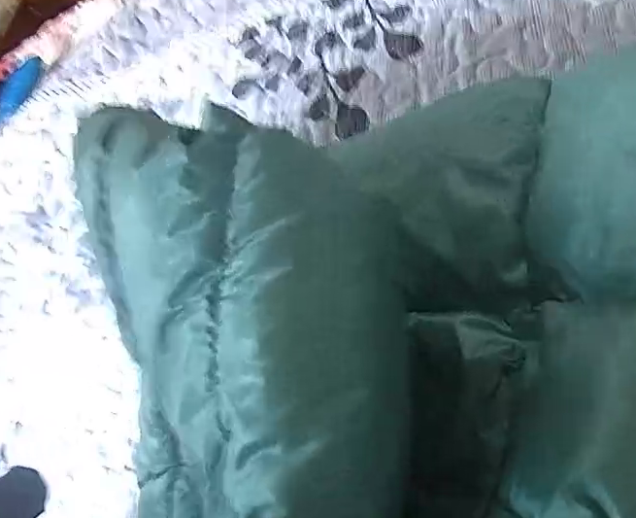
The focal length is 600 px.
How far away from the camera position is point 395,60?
36.9 cm

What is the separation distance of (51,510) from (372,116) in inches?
13.27

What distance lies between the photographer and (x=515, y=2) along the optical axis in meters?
0.35

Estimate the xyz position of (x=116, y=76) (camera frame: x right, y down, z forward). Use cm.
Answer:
(-18.9, -17.9, 52.3)

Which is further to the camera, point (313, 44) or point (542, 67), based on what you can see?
point (313, 44)

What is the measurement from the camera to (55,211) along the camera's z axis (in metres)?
0.49

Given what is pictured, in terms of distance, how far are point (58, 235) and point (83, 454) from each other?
0.19 m

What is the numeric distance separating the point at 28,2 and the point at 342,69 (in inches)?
107.02

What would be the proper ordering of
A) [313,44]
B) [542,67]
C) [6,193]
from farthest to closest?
1. [6,193]
2. [313,44]
3. [542,67]

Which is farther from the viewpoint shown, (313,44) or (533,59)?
(313,44)

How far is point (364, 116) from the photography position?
360 mm

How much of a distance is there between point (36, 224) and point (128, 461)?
270mm

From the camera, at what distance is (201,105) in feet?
1.41

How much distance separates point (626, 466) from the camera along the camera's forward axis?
4.63 inches

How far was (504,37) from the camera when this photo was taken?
0.34 metres

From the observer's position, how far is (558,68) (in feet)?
1.02

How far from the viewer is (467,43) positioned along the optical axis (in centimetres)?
35.2

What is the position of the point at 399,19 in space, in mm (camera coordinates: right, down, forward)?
(49, -167, 386)

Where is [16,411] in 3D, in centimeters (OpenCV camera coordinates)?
(-24.5, 10.5, 42.6)

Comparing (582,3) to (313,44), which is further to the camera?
(313,44)

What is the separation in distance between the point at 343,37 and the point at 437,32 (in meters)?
0.07

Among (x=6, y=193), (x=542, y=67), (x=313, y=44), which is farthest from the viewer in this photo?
(x=6, y=193)

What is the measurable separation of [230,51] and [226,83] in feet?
0.12
